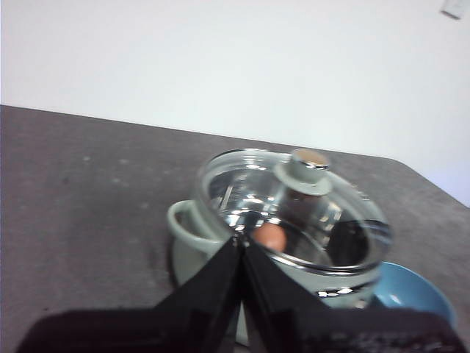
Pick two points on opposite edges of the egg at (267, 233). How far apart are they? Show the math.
Actual size ≈ 4.1 cm
Edges: (255, 229), (285, 241)
Size in pixels = √((285 - 255)² + (241 - 229)²) = 32 px
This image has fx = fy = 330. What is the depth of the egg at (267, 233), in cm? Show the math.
Depth = focal length × actual size / size in pixels = 330 × 4.1 / 32 = 42.3 cm
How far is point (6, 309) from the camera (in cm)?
32.3
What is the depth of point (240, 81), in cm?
83.9
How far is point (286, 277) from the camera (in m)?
0.094
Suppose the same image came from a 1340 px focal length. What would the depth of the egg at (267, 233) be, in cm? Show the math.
Depth = focal length × actual size / size in pixels = 1340 × 4.1 / 32 = 171.7 cm
